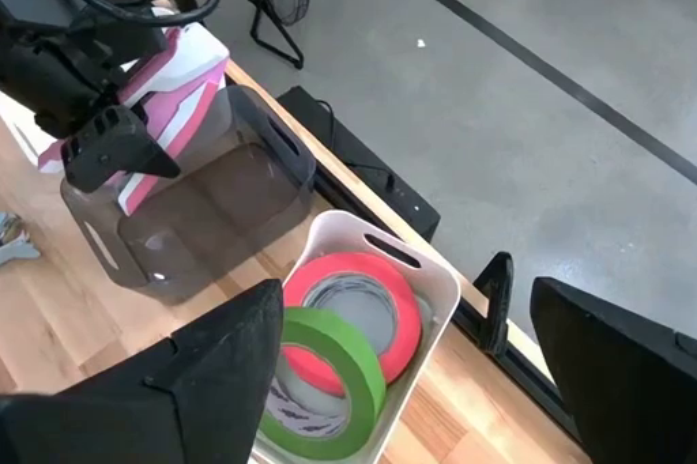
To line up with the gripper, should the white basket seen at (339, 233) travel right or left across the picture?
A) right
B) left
A) right
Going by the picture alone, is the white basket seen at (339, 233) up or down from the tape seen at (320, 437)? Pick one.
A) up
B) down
A) up
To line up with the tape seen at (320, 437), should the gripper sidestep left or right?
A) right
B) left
B) left
